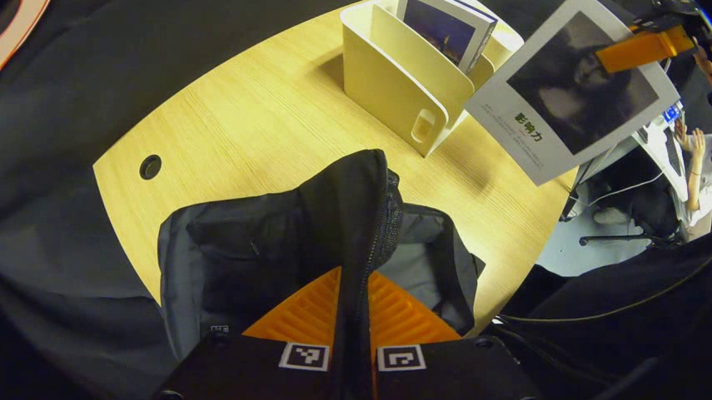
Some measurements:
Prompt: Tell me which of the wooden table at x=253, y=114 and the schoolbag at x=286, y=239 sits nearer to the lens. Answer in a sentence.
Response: Weighing the wooden table at x=253, y=114 against the schoolbag at x=286, y=239 for camera distance, the nearer is the schoolbag.

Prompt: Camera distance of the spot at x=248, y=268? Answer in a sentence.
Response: In this image, the depth of the spot at x=248, y=268 is roughly 32.6 cm.

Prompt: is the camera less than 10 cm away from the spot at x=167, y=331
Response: no

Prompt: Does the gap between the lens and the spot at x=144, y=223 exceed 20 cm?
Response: yes

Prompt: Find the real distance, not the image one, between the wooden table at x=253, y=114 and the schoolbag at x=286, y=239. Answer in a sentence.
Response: The real-world distance between the wooden table at x=253, y=114 and the schoolbag at x=286, y=239 is approximately 29.4 cm.

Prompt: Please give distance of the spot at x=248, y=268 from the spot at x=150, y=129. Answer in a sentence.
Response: Taking depth into account, the spot at x=248, y=268 and the spot at x=150, y=129 are 43.6 cm apart.

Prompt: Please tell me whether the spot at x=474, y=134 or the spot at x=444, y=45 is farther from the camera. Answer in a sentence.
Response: Comparing the spot at x=474, y=134 with the spot at x=444, y=45, the object at greater depth is the spot at x=474, y=134.

